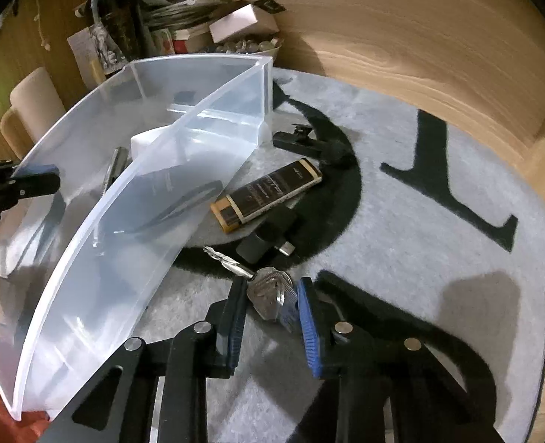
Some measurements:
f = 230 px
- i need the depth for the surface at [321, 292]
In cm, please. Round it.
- about 13 centimetres
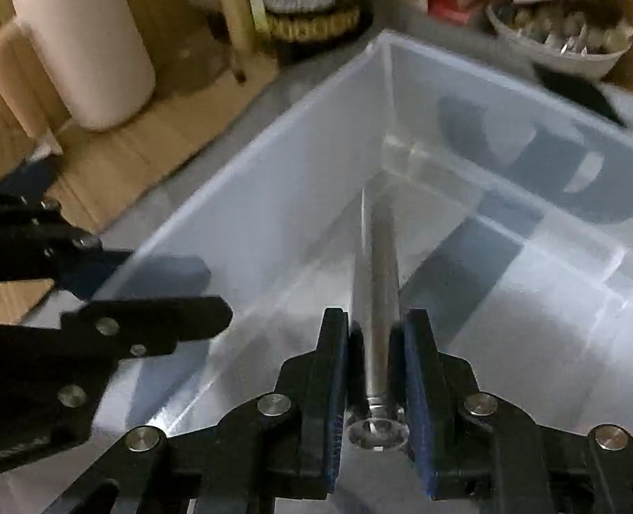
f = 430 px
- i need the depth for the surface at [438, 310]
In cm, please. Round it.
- about 18 centimetres
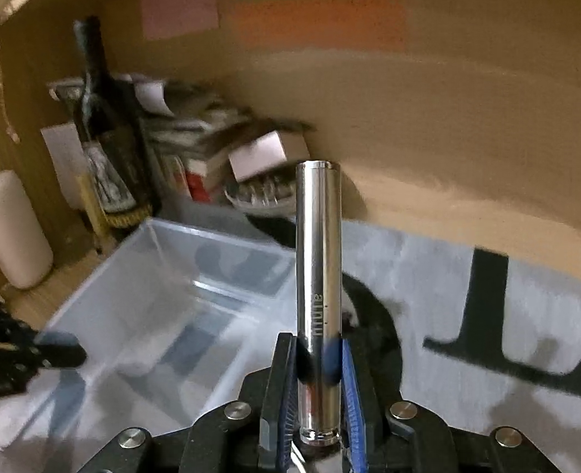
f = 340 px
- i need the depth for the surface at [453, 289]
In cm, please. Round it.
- about 31 centimetres
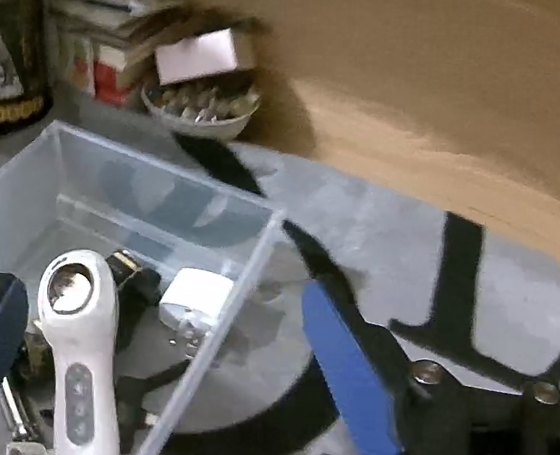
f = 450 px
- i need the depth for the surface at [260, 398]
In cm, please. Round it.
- about 25 centimetres
